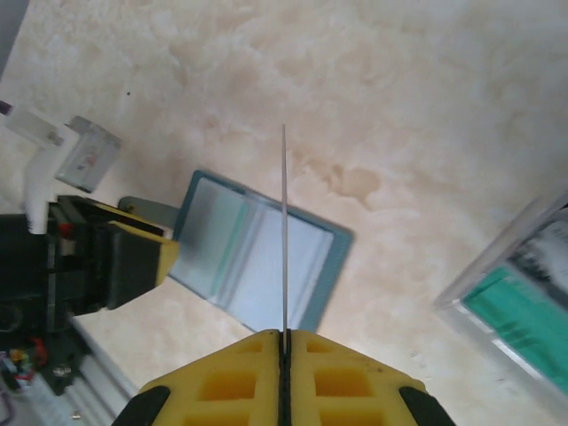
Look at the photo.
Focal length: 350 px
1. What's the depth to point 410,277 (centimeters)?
Approximately 24.1 centimetres.
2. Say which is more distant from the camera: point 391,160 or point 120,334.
Point 120,334.
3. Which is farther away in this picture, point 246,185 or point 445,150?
Point 246,185.
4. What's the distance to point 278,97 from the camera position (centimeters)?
Approximately 29.3 centimetres.
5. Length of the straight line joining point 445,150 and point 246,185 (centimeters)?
Approximately 15.8 centimetres.
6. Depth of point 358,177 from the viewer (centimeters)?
Approximately 26.0 centimetres.
